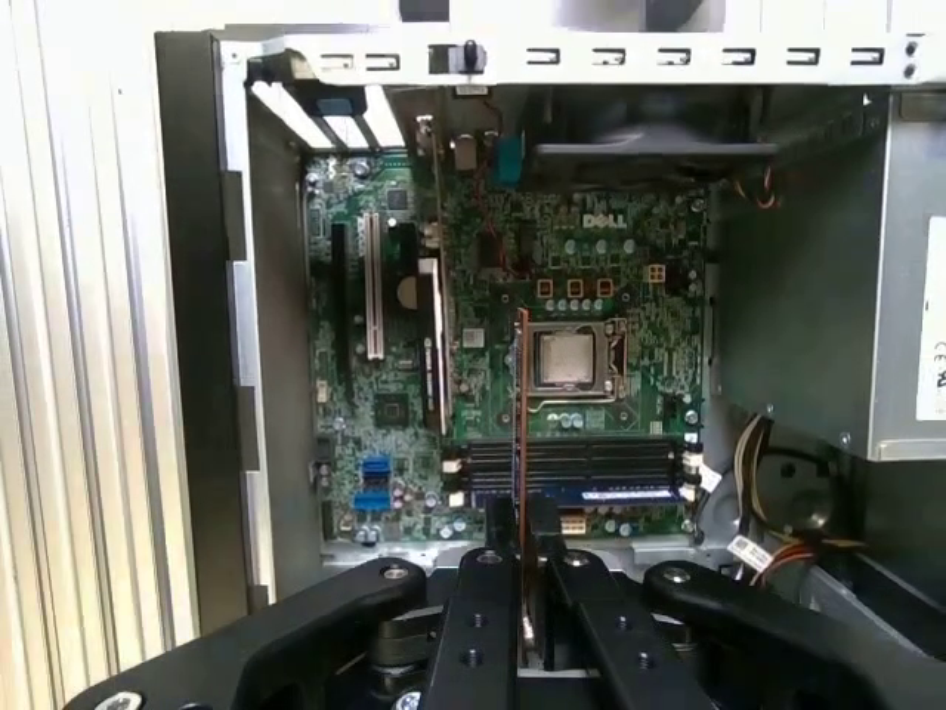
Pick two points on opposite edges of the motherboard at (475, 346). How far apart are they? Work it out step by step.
Physical size ≈ 24.6 cm
Opposite edges: (313, 351), (703, 340)
Size in the image = √((703 − 313)² + (351 − 340)²) = 390 px
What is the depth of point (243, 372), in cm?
21.3
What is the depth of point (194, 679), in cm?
7.8
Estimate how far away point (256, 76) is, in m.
0.20
